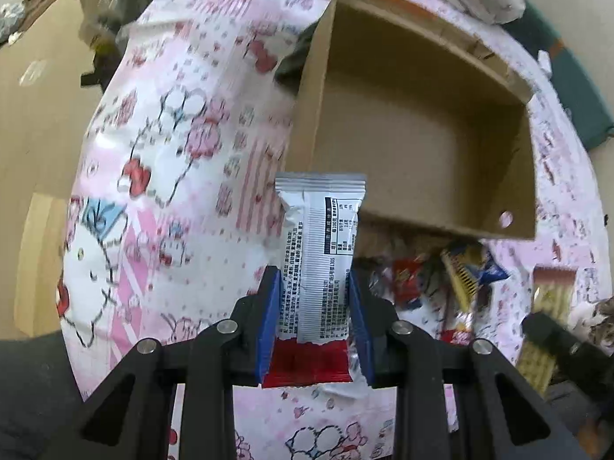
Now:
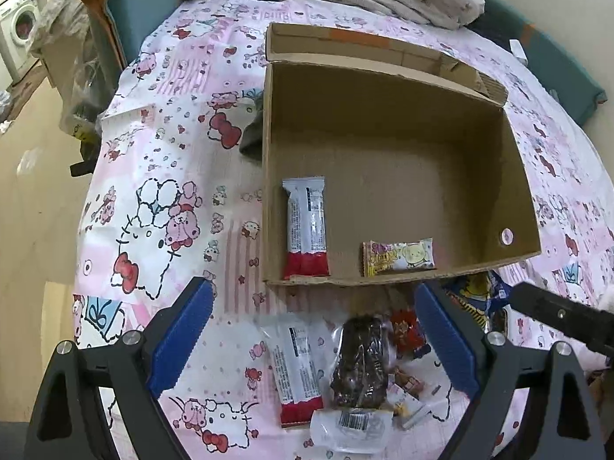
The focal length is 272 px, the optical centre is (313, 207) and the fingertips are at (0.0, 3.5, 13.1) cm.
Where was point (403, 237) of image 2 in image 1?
[413, 188]
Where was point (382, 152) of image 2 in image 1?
[408, 110]
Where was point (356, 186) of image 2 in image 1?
[380, 132]
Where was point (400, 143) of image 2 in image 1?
[426, 108]
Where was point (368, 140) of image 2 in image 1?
[398, 96]
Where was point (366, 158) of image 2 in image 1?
[394, 110]
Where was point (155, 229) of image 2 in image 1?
[175, 136]
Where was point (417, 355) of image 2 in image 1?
[410, 307]
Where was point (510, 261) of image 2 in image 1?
[505, 240]
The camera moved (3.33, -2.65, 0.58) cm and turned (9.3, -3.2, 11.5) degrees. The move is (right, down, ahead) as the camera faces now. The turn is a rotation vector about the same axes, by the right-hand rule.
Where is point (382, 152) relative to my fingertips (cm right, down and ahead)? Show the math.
Match in image 1: (408, 110)
Lens distortion: too large to triangulate
Depth ≈ 31.9 cm
Right of the camera ≈ 8.4 cm
Down from the camera ≈ -6.6 cm
From the fingertips = (right, down, depth) − fingertips = (8.4, -6.6, 31.9) − (0.0, 3.5, 13.1) = (8.4, -10.1, 18.8) cm
If I closed now, would that point be between the fingertips? no
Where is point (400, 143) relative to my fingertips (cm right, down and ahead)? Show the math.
Match in image 1: (426, 108)
Lens distortion: too large to triangulate
Depth ≈ 33.0 cm
Right of the camera ≈ 11.2 cm
Down from the camera ≈ -8.2 cm
From the fingertips = (right, down, depth) − fingertips = (11.2, -8.2, 33.0) − (0.0, 3.5, 13.1) = (11.2, -11.7, 19.9) cm
If I closed now, would that point be between the fingertips? no
